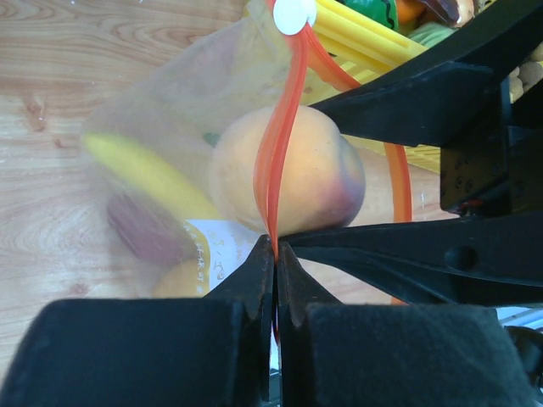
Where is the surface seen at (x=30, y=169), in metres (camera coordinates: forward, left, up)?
(0.305, 0.230, 0.035)

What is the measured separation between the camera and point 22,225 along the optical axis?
0.992 ft

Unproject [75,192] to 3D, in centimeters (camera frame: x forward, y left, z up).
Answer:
(32.0, 19.6, 1.4)

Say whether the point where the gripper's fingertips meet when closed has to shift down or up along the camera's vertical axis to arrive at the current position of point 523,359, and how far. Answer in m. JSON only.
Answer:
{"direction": "down", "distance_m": 0.168}

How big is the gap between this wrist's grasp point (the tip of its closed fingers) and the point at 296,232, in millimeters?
13

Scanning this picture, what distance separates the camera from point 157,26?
35.2 centimetres

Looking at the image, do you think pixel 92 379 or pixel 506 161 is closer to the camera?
pixel 92 379

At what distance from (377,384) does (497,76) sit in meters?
0.145

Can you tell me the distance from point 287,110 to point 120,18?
30.6 centimetres

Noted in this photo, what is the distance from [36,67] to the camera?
30.8 centimetres

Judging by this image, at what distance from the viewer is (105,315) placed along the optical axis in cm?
3.3

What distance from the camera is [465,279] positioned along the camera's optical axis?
12.7 centimetres

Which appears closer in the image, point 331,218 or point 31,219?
point 331,218

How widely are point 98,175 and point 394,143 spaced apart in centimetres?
28.2

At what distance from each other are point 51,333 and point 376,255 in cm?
10.8

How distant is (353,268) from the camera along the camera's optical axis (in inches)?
5.99

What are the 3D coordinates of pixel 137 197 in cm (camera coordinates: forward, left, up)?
(33.1, 14.0, 0.8)

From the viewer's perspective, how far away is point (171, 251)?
35.3cm

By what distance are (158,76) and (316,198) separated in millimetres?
295

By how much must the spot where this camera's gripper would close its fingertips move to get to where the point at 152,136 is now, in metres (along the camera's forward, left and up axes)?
(0.190, 0.127, 0.090)

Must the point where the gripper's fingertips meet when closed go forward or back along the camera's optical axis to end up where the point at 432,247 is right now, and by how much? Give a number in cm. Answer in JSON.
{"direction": "back", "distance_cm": 4.2}

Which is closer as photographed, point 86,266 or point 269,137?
point 269,137

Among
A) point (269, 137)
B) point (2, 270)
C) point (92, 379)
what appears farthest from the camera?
point (2, 270)

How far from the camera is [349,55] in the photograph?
18.3cm

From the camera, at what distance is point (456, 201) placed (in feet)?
0.516

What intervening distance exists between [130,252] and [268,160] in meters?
0.263

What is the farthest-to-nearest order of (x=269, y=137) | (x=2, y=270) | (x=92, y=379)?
(x=2, y=270), (x=269, y=137), (x=92, y=379)
